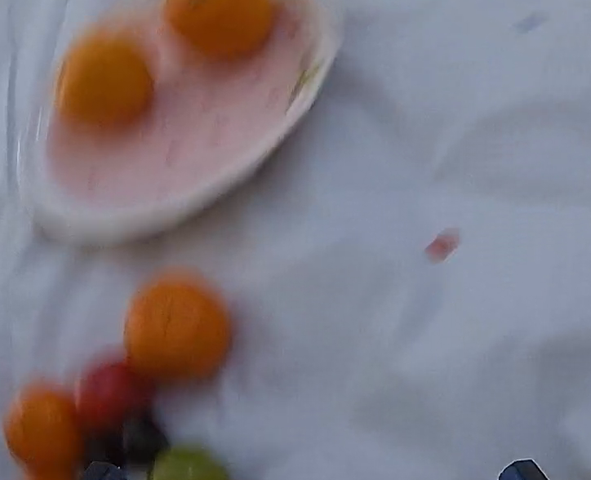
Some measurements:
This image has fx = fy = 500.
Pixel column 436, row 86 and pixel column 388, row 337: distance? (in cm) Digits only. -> 12.1
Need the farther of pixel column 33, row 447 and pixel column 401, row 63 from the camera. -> pixel column 401, row 63
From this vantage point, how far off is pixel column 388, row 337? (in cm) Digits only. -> 17.6
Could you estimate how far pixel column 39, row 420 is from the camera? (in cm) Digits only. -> 18.4
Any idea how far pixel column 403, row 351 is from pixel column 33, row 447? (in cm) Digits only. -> 15.8
